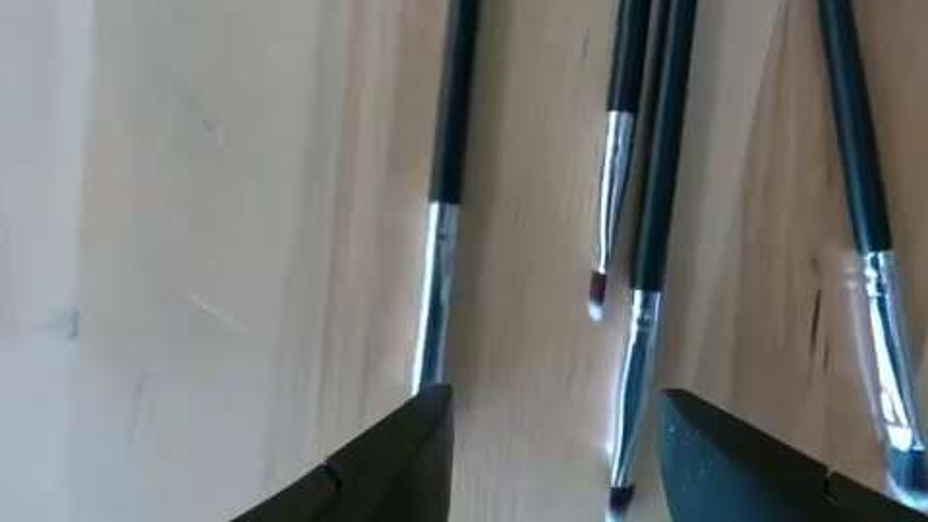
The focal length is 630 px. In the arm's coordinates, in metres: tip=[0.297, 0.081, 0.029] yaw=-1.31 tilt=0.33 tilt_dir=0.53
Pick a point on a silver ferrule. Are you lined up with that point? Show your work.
Silver ferrule: pixel (644, 304)
Where the gripper would land: (559, 408)
Gap right in the image ~ 0.017 m
Gap up in the image ~ 0.021 m
Image right, in the arm's axes = (cos(yaw), sin(yaw)) = (cos(-1.31), sin(-1.31)) = (0.258, -0.966)
Image up, in the arm's axes = (-sin(yaw), cos(yaw)) = (0.966, 0.258)
Move = gap right * image right + gap up * image up = 0.017 * (0.258, -0.966) + 0.021 * (0.966, 0.258) = (0.025, -0.011) m
Goal = tip + move = (0.297, 0.081) + (0.025, -0.011) = (0.322, 0.070) m
Length of the move = sqrt(0.025**2 + (-0.011)**2) = 0.027 m
Lined up (within 0.02 m)? 0.027 >= 0.02, so no
